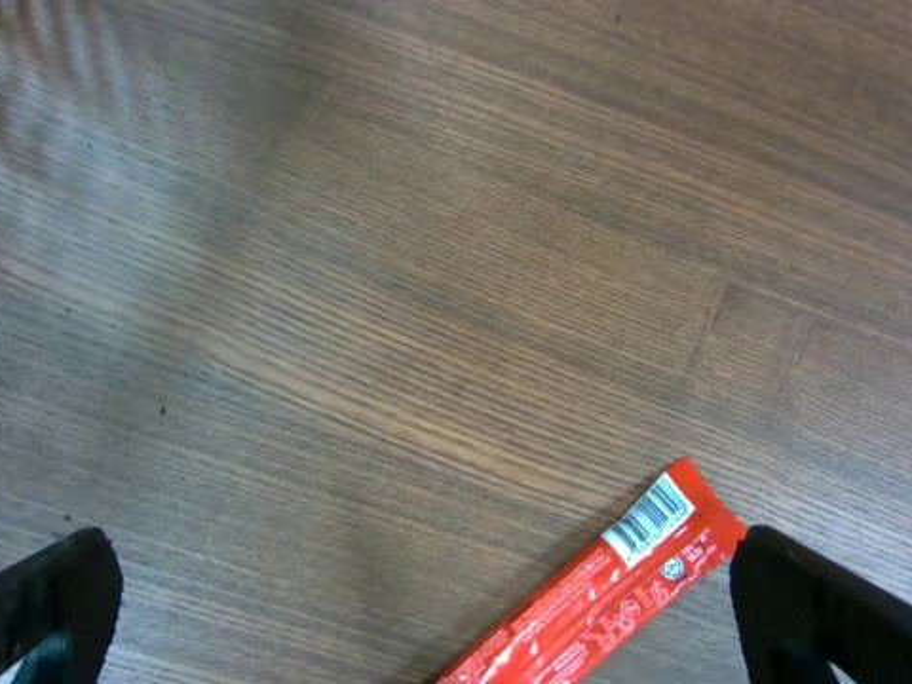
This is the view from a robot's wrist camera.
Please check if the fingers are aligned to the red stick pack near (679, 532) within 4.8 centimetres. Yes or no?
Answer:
No.
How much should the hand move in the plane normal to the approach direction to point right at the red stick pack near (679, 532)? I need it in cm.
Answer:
Right 9 centimetres and down 8 centimetres.
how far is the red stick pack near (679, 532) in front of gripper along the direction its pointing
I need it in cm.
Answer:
9 centimetres.
